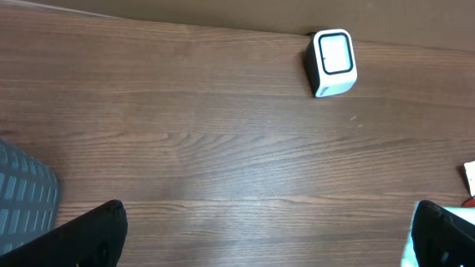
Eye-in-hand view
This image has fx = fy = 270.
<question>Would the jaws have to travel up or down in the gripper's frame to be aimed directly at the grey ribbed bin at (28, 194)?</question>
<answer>down</answer>
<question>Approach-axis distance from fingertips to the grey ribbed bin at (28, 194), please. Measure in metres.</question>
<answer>0.195 m</answer>
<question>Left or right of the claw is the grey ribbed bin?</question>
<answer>left</answer>
